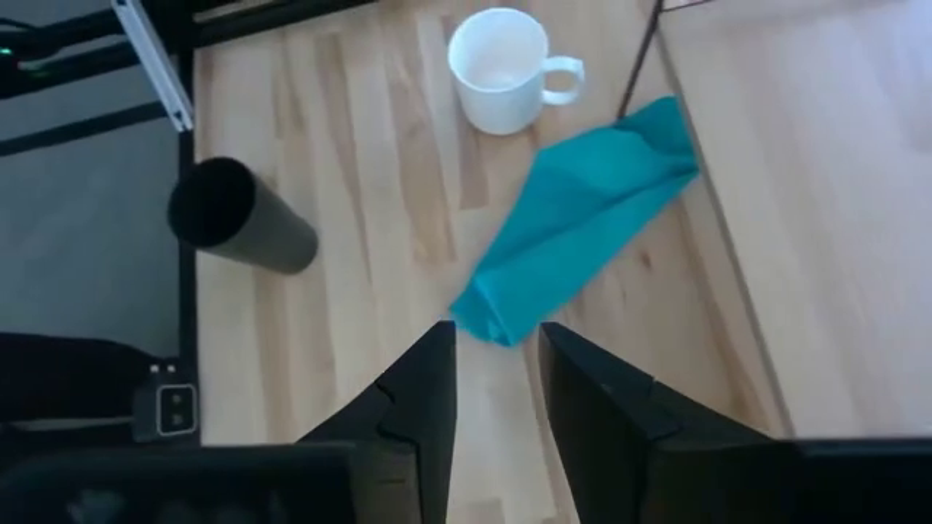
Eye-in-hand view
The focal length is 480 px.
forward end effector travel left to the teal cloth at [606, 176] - 34.8 cm
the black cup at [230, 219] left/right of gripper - left
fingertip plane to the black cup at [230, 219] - 31.6 cm
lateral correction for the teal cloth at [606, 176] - right 12.2 cm
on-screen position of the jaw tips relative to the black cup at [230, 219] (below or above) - below
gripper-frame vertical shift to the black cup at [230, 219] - down 5.8 cm
